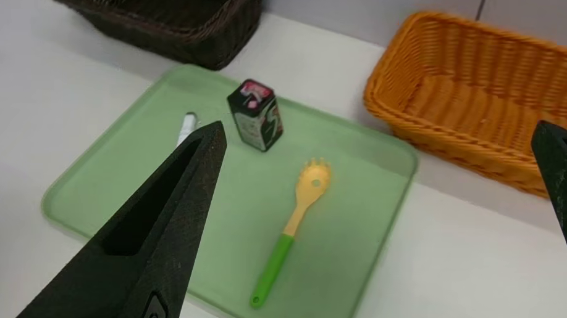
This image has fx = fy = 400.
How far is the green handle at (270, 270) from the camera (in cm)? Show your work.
Real size ≈ 7.6 cm
Opposite edges: (254, 307), (287, 235)
Size in pixels = √((287 - 254)² + (307 - 235)²) = 79 px
Depth = focal length · real size / size in pixels = 400 · 7.6 / 79 = 38.5 cm
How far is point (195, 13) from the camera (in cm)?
63.7
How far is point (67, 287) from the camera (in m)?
0.07
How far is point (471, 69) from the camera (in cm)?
53.5
